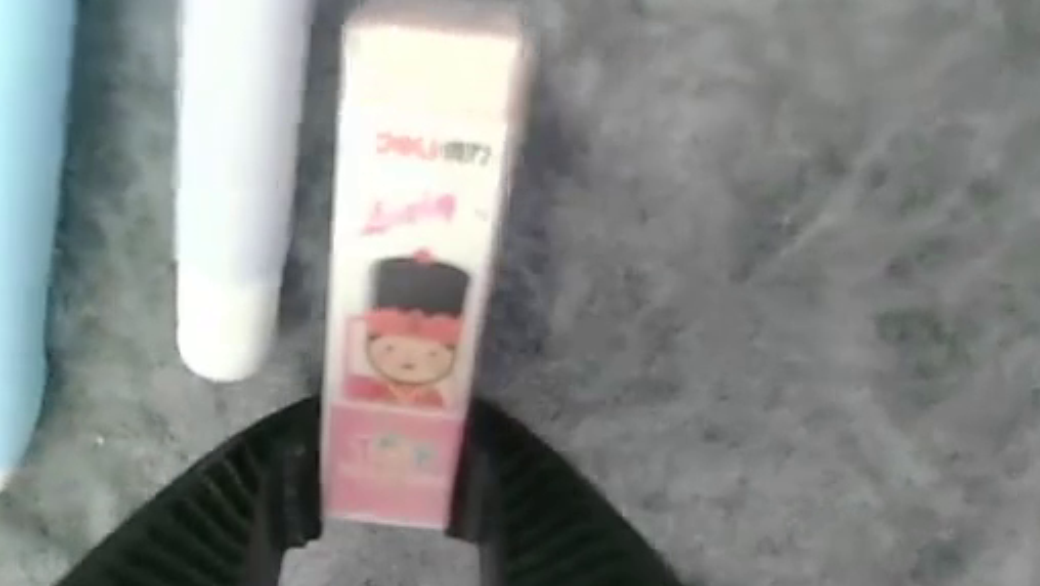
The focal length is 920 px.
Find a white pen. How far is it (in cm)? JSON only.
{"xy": [246, 42], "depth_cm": 8.4}
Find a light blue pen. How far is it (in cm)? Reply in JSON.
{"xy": [11, 103], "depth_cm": 9.3}
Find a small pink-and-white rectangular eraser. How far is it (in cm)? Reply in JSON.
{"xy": [420, 203], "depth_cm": 8.9}
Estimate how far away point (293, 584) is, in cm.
13.3
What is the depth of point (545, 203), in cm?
10.3
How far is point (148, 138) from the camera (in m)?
0.102
